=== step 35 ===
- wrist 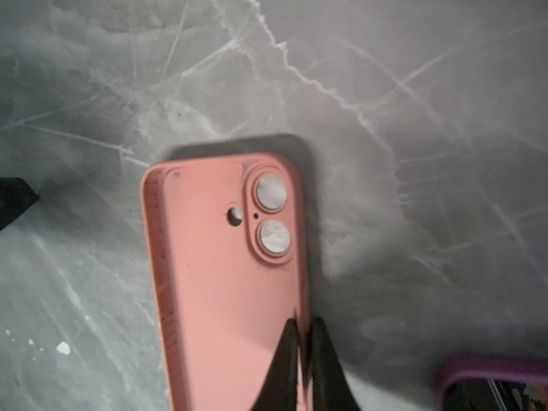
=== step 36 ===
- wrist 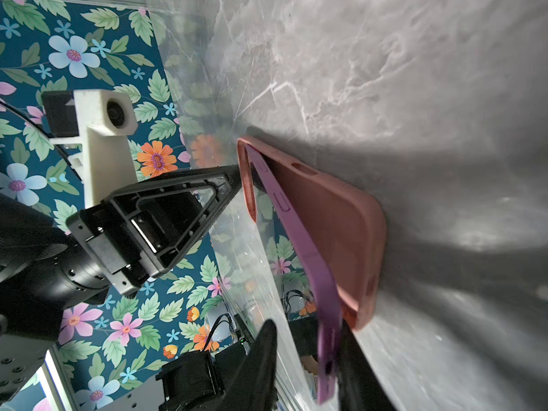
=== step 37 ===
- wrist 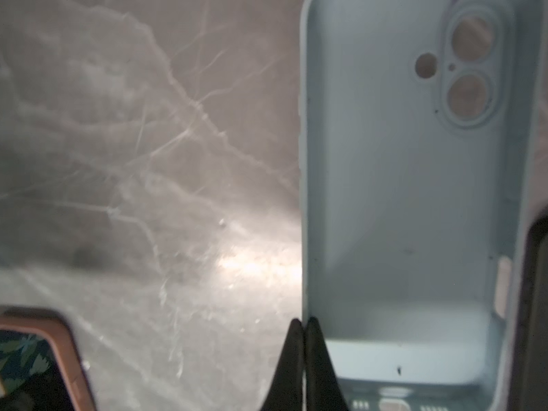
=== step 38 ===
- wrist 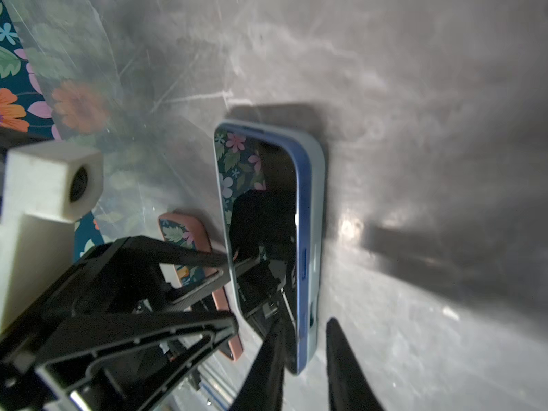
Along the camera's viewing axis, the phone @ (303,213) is 98 mm out.
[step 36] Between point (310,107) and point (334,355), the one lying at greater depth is point (310,107).
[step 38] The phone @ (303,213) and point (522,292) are 80 mm apart.
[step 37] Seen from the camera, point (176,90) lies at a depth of 132 mm.
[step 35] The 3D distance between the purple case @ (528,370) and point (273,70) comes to 128 mm.
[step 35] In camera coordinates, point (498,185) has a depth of 64 mm.
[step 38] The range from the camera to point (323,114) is 97 mm.
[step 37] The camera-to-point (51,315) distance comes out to 208 mm.
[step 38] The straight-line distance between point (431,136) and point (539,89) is 27 mm.
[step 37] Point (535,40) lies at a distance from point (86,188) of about 251 mm.
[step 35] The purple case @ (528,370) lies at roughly 63 mm from the camera.
